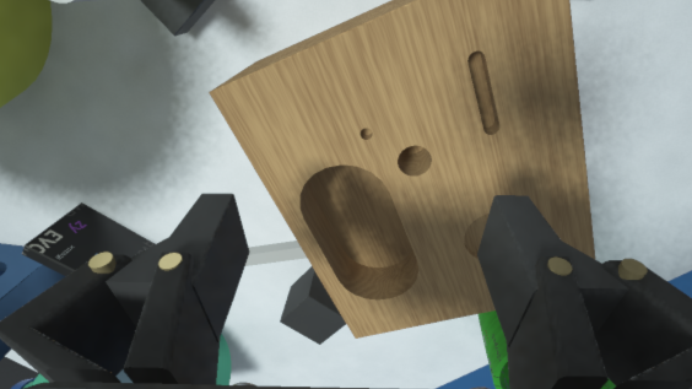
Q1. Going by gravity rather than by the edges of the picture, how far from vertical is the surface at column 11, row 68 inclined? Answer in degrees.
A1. 10°

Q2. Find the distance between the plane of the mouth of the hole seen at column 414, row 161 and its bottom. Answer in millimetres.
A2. 22 millimetres

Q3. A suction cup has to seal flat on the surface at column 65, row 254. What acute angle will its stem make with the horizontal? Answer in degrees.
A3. 0°

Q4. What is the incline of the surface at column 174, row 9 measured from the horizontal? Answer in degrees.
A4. 0°

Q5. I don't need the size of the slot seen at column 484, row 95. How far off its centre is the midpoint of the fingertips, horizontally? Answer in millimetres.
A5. 49 millimetres

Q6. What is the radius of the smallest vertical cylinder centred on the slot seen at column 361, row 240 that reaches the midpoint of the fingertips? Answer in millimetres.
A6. 42 millimetres

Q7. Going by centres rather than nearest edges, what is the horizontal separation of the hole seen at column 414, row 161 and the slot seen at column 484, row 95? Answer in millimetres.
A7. 35 millimetres

